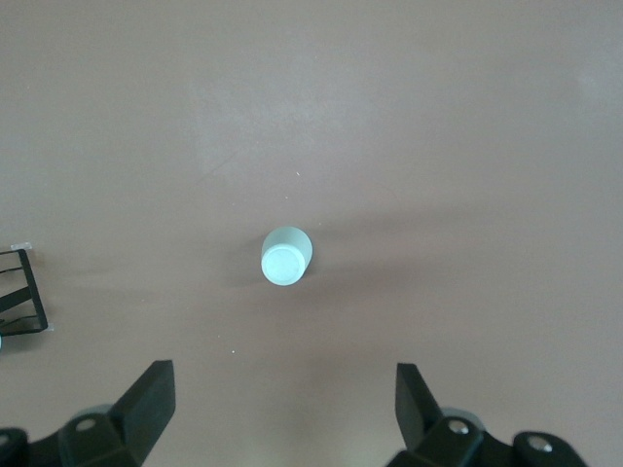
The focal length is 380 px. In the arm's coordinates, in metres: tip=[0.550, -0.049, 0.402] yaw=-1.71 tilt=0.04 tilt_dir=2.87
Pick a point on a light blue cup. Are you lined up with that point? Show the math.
Light blue cup: at (286, 248)
Where the gripper would land: (305, 232)
Offset right in the picture: about -0.022 m
Offset up in the picture: about -0.007 m
Picture right, in the arm's axes = (cos(yaw), sin(yaw)) = (cos(-1.71), sin(-1.71)) = (-0.139, -0.990)
Picture up, in the arm's axes = (-sin(yaw), cos(yaw)) = (0.990, -0.139)
Move = offset right * picture right + offset up * picture up = -0.022 * (-0.139, -0.990) + (-0.007) * (0.990, -0.139) = (-0.004, 0.023) m
Goal = tip + move = (0.550, -0.049) + (-0.004, 0.023) = (0.546, -0.026) m
Distance to move = sqrt((-0.004)^2 + 0.023^2) = 0.023 m
Lined up (within 0.02 m)? 0.023 >= 0.02, so no
